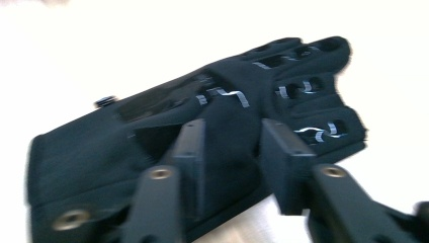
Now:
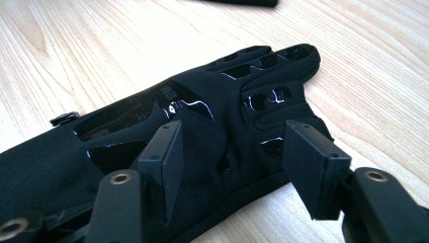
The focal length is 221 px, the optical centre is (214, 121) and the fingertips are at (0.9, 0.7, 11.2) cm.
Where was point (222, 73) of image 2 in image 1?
[255, 62]
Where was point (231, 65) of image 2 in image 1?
[265, 55]
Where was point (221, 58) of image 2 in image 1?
[253, 48]
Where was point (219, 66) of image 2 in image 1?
[252, 56]
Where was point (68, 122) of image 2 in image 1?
[109, 104]
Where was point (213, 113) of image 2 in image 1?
[249, 101]
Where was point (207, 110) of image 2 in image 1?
[242, 98]
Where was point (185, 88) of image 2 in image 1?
[221, 76]
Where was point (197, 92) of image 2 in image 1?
[233, 80]
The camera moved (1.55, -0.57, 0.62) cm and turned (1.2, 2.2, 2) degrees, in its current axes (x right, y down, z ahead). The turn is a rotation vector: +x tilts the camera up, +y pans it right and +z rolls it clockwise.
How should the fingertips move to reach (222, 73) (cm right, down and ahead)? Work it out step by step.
Match in image 1: (255, 62)
Lens distortion: small
Without the rotation = (255, 62) rotated by (-1.2, -2.2, -2) degrees = (244, 66)
Shift in x = 244 - 222 = 22 px
Pixels from centre = 244 - 214 = 30 px
Depth = (focal length · move right - pixels from centre · move ahead) / shift = (221 · 1.55 - 30 · 0.62) / 22 = (342.55 - 18.6) / 22 = 323.95 / 22 = 14.7 cm
Right of the camera = (x - centre x) · depth / focal length = (222 - 214) · 14.7 / 221 = 0.5 cm
Down from the camera = (y - centre y) · depth / focal length = (73 - 121) · 14.7 / 221 = -3.2 cm
From the fingertips = (right, down, depth) - fingertips = (0.5, -3.2, 14.7) - (0.9, 0.7, 11.2) = (-0.4, -3.9, 3.5) cm
Between the fingers? no
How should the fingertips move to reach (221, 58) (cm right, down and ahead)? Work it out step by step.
Match in image 1: (253, 48)
Lens distortion: small
Without the rotation = (253, 48) rotated by (-1.2, -2.2, -2) degrees = (242, 52)
Shift in x = 242 - 221 = 21 px
Pixels from centre = 242 - 214 = 28 px
Depth = (focal length · move right - pixels from centre · move ahead) / shift = (221 · 1.55 - 28 · 0.62) / 21 = (342.55 - 17.36) / 21 = 325.19 / 21 = 15.5 cm
Right of the camera = (x - centre x) · depth / focal length = (221 - 214) · 15.5 / 221 = 0.5 cm
Down from the camera = (y - centre y) · depth / focal length = (58 - 121) · 15.5 / 221 = -4.4 cm
From the fingertips = (right, down, depth) - fingertips = (0.5, -4.4, 15.5) - (0.9, 0.7, 11.2) = (-0.4, -5.1, 4.3) cm
Between the fingers? no
